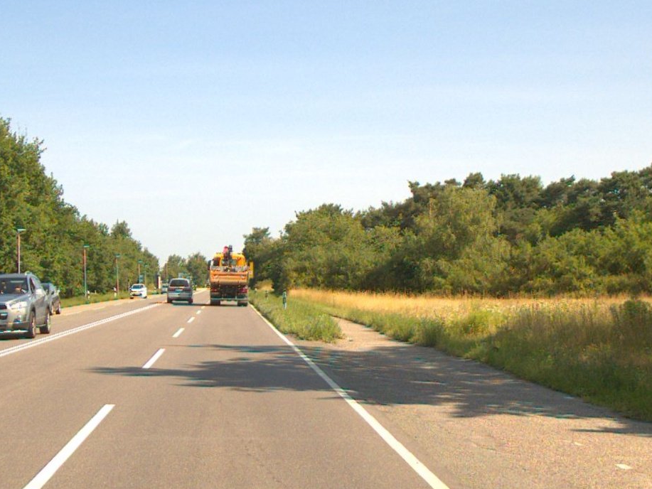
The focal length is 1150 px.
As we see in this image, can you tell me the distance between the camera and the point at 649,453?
11462 millimetres

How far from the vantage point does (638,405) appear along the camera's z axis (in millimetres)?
15739

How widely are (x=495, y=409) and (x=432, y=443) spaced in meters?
3.91

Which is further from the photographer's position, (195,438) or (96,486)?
(195,438)

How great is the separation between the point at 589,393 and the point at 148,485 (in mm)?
9727

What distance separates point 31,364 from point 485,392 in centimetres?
845

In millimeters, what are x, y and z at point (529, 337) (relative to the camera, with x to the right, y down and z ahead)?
(4089, 1791, 23471)

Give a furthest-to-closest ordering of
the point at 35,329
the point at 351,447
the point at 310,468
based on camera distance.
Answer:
the point at 35,329 > the point at 351,447 > the point at 310,468

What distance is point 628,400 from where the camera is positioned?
16.2 metres

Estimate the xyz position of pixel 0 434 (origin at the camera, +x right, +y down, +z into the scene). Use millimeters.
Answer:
(-3261, 1817, 11265)

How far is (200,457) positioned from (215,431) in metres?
1.88

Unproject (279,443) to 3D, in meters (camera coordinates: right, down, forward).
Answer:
(-0.45, 1.82, 10.97)

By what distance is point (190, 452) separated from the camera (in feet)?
33.9

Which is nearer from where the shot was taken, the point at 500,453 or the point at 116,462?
the point at 116,462

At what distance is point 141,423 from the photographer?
491 inches

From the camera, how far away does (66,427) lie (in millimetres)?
11939

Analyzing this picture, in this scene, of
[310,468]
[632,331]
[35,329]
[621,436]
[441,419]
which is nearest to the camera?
[310,468]

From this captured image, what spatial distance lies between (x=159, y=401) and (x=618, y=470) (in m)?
6.38

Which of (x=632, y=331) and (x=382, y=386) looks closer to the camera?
(x=382, y=386)

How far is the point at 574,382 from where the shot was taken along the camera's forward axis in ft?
58.1

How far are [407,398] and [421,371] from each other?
5071mm

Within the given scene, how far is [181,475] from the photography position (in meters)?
9.09

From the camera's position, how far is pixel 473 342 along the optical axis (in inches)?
1086
